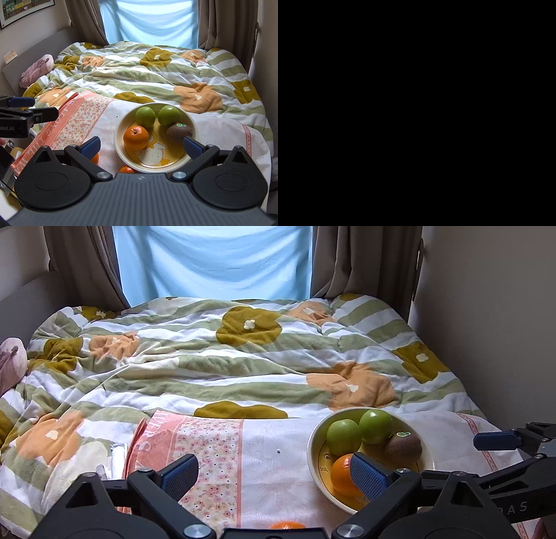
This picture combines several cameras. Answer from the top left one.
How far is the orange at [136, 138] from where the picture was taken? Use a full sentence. Relative to the camera, the orange at [136, 138] sits at a depth of 27.7 centimeters.
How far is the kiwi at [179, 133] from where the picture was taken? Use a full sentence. Relative to the camera, the kiwi at [179, 133] sits at a depth of 27.4 centimeters.
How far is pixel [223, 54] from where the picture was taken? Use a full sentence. Relative to the camera, pixel [223, 54] sits at a depth of 83.3 centimeters.
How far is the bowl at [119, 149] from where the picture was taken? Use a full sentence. Relative to the camera, the bowl at [119, 149] sits at a depth of 27.8 centimeters.
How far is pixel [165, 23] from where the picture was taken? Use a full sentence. Relative to the camera, pixel [165, 23] sits at a depth of 121.2 centimeters.
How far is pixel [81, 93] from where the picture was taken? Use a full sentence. Relative to the camera, pixel [81, 93] sits at a depth of 51.3 centimeters.
